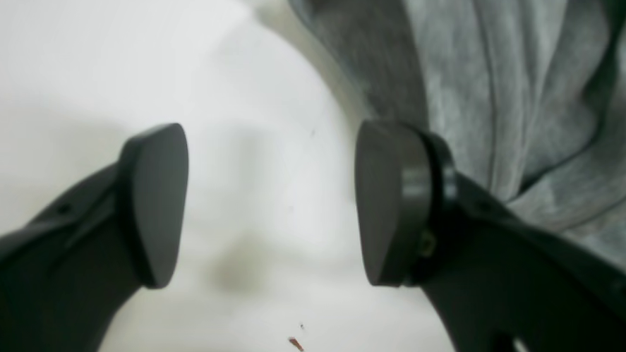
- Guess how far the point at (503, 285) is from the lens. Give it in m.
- Somewhere near 0.072 meters.
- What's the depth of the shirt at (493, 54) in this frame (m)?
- I'd say 0.176 meters.
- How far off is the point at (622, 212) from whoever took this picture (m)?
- The camera is 0.185 meters from the point at (622, 212).
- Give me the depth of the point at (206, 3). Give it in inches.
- About 8.1 inches.
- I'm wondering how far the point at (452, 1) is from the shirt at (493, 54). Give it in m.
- Approximately 0.030 meters.
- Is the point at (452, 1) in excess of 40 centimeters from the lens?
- no
